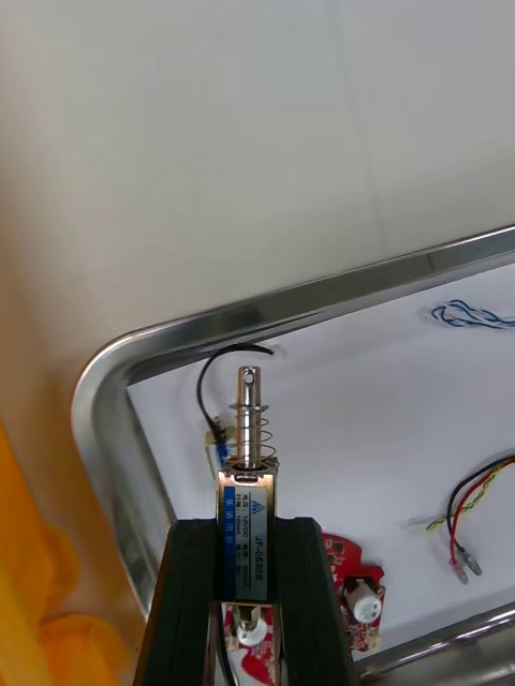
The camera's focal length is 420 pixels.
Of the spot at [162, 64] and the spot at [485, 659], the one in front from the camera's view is the spot at [162, 64].
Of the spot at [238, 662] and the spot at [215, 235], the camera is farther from the spot at [238, 662].
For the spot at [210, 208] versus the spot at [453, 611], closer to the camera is the spot at [210, 208].
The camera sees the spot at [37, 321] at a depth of 19.5 cm.
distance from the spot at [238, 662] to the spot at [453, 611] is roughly 13.6 cm
